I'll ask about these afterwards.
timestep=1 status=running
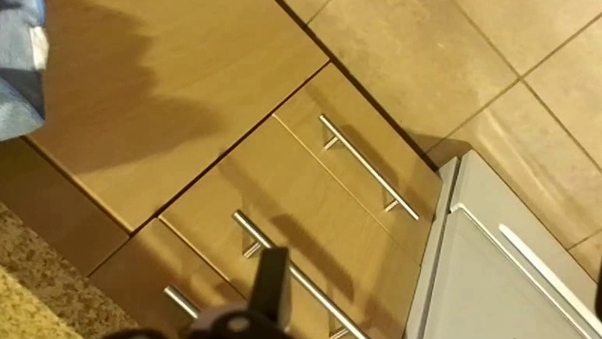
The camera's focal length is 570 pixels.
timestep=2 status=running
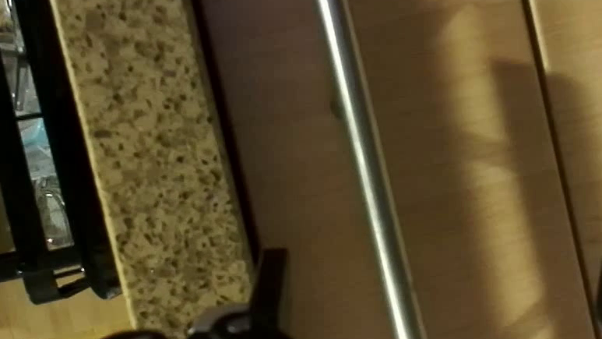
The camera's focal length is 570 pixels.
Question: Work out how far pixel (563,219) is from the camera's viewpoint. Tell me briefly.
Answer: I'd say 21.9 cm.

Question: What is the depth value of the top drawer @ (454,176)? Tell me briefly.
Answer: It's roughly 21.9 cm from the lens.

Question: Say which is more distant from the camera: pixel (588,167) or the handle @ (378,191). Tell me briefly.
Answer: Pixel (588,167) is further.

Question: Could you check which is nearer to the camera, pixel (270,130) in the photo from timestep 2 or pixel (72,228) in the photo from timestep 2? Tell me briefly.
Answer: Pixel (270,130) in the photo from timestep 2 is closer to the camera.

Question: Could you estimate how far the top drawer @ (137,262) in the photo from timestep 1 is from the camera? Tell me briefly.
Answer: I'd estimate 49.4 cm.

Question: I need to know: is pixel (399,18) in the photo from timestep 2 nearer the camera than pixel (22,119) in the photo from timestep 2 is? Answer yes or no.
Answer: yes

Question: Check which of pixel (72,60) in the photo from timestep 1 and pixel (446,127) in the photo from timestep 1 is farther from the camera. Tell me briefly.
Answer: Pixel (446,127) in the photo from timestep 1.

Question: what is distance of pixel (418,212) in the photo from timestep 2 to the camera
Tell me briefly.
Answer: About 21.8 cm.

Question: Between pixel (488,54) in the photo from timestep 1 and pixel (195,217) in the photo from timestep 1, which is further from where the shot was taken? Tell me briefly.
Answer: Pixel (488,54) in the photo from timestep 1.

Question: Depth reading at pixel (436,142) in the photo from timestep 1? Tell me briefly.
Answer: Pixel (436,142) in the photo from timestep 1 sits about 116.5 cm away.

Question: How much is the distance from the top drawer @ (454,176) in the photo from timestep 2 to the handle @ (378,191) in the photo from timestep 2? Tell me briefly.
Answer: ~4.8 cm

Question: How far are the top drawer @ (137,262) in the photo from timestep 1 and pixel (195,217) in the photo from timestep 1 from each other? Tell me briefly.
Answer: About 8.8 cm, straight-line.

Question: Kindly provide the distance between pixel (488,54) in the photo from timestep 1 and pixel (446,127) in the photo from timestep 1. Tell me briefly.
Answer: They're about 16.3 cm apart.

